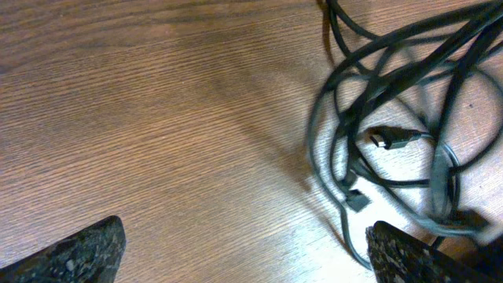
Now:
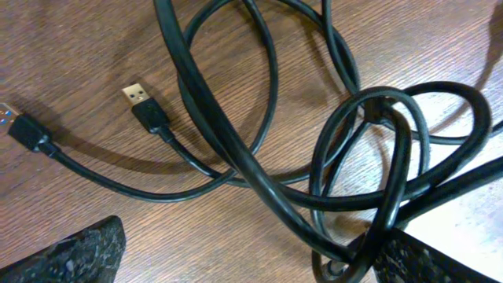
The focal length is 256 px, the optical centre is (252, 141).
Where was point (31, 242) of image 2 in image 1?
out of view
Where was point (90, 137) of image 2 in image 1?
out of view
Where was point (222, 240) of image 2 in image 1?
[29, 234]
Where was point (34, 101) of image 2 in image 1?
out of view
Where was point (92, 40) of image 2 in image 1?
out of view
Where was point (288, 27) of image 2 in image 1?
[154, 36]
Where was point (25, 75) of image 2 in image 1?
out of view
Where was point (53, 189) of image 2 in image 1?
out of view
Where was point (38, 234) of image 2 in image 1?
out of view
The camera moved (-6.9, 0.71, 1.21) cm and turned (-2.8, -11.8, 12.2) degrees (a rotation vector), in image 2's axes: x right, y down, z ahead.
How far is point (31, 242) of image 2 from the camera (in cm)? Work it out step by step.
Match in image 1: out of view, so can't triangulate
Depth by eye ≈ 15.8 cm
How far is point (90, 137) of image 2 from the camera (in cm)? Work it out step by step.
Match in image 1: out of view, so can't triangulate
Depth by eye ≈ 15.8 cm
